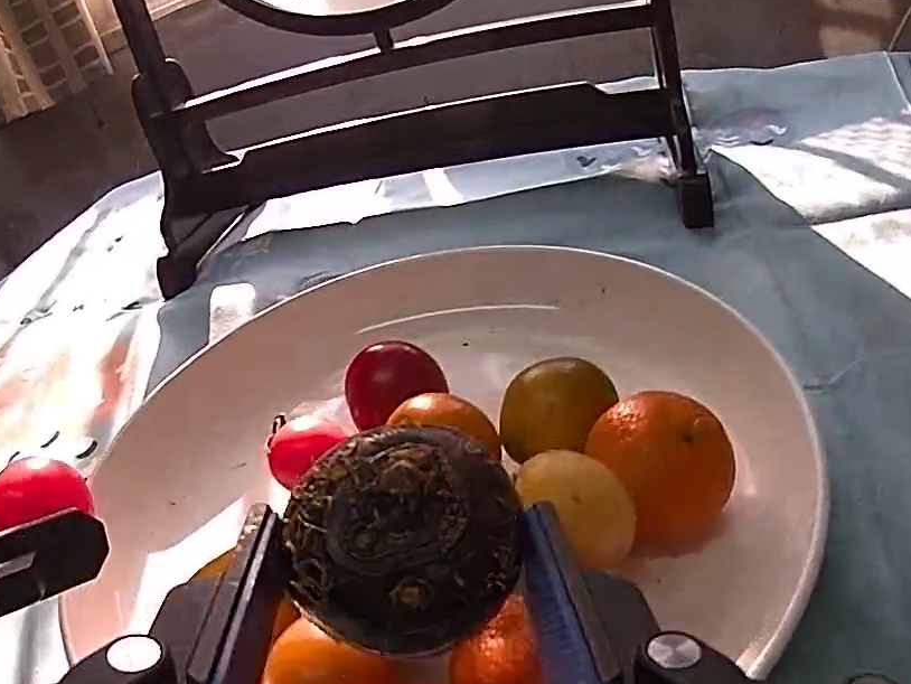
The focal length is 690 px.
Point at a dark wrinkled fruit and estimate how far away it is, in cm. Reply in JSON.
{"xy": [404, 537], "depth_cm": 10.8}
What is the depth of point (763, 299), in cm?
27.4
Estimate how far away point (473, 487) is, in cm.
11.3
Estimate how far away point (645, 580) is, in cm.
18.8
